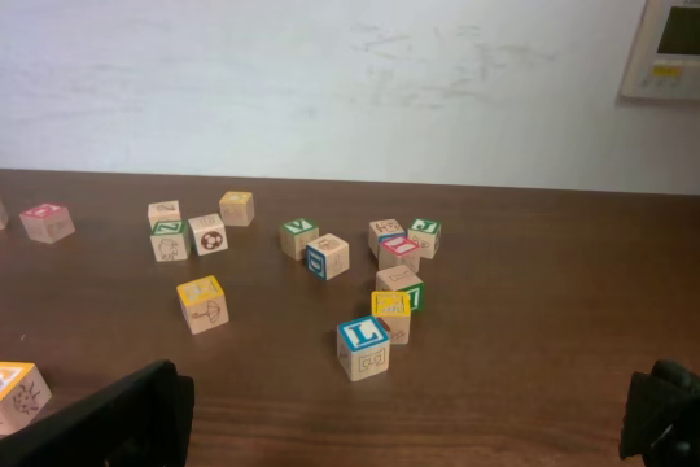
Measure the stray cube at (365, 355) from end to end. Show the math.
Actual span ≈ 4.1 cm
Edges: (354, 321), (372, 375)
Span in pixels = √((372 − 354)² + (375 − 321)²) = 57 px
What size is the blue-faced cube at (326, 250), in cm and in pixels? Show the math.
Actual span ≈ 4.2 cm
Edges: (325, 235), (329, 278)
Span in pixels = √((329 − 325)² + (278 − 235)²) = 43 px
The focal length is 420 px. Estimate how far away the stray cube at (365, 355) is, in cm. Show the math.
Depth = focal length × actual span / span in pixels = 420 × 4.1 / 57 = 30.2 cm
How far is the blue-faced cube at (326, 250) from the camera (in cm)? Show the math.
Depth = focal length × actual span / span in pixels = 420 × 4.2 / 43 = 41.0 cm
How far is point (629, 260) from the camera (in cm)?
47.0
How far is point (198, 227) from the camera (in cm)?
42.4
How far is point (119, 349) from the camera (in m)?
0.320
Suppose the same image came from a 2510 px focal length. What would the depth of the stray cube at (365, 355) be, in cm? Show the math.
Depth = focal length × actual span / span in pixels = 2510 × 4.1 / 57 = 180.5 cm
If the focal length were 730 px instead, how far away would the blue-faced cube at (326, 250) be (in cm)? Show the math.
Depth = focal length × actual span / span in pixels = 730 × 4.2 / 43 = 71.3 cm
